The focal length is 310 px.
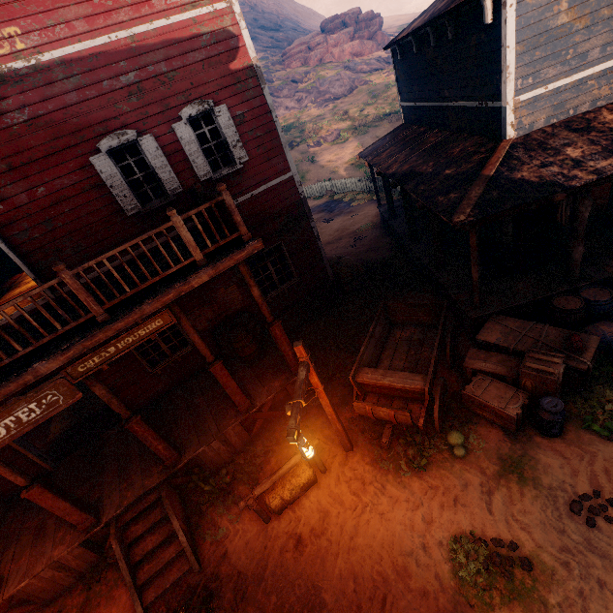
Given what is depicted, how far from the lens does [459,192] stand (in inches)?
271

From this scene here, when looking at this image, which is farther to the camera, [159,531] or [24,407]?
[159,531]

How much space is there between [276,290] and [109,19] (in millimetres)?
7388

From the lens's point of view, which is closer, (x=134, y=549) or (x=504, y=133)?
(x=134, y=549)

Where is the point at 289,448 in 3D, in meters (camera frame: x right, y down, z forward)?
(-0.44, 3.54, 7.72)

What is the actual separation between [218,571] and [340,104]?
4517 centimetres

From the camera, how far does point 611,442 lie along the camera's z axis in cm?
559

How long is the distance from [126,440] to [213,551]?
3936 mm

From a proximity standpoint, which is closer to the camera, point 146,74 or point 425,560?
point 425,560

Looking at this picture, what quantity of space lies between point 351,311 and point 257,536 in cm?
713

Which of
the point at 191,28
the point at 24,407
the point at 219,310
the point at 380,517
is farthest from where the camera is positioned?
the point at 219,310

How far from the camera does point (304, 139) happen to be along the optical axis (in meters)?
33.7

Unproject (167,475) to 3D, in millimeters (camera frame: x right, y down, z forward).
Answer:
(-3215, 3882, 7151)

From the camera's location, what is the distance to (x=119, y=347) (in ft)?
18.0

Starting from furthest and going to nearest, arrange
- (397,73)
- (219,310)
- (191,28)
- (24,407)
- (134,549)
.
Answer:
(397,73), (219,310), (191,28), (134,549), (24,407)

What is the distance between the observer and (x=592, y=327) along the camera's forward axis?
22.4ft

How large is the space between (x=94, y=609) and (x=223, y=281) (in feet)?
25.6

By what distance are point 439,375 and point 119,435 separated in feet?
29.3

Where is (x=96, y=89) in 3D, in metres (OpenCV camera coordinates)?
(-4.49, -4.63, 6.62)

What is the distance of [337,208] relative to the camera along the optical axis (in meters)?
21.1

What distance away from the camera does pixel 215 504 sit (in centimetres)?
712

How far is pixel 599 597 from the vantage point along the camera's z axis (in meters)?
4.24

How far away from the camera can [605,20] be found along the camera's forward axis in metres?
6.25
